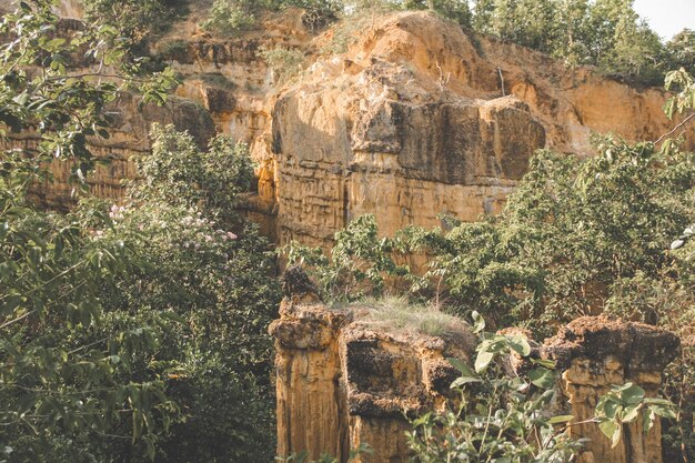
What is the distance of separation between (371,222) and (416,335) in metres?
5.97

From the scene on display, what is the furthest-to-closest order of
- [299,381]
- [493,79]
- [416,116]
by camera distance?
[493,79], [416,116], [299,381]

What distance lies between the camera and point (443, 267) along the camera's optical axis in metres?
14.5

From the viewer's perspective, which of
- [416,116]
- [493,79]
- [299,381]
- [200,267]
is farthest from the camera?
[493,79]

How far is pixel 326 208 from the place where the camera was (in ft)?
64.7

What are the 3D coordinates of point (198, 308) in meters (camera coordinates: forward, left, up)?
(13.90, 2.48, -1.27)

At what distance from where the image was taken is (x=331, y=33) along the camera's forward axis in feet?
82.1

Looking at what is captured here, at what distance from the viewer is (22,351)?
5.59 meters

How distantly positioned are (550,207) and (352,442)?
29.1 feet

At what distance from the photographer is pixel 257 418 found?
1150 cm

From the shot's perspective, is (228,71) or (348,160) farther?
(228,71)

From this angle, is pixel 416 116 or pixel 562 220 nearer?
pixel 562 220

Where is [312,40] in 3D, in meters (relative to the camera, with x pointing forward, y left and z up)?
(25.84, 1.08, 5.91)

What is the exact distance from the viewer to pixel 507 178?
65.1 feet

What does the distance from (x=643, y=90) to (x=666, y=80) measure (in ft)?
73.2

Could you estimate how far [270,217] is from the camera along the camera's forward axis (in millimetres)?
21156

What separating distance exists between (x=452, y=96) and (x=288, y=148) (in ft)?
14.2

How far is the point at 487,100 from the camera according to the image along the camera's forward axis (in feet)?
72.0

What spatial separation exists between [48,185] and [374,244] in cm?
1075

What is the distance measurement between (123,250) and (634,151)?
3.17 metres

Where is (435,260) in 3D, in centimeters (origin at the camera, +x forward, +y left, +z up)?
(1514, -160, -52)

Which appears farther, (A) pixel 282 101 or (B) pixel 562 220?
(A) pixel 282 101

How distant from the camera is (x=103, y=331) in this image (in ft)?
35.2
